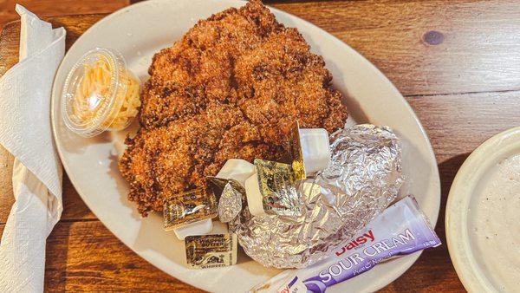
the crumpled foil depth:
48.3 centimeters.
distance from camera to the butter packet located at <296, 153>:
48.0 centimeters.
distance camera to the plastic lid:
52.5 centimeters.
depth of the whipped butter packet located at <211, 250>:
50.4 centimeters.
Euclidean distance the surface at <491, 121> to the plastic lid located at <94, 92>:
31.5 centimeters.
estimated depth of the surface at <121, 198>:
52.8 centimeters.
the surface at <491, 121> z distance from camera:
56.0 centimeters.
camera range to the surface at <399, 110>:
53.6 centimeters.
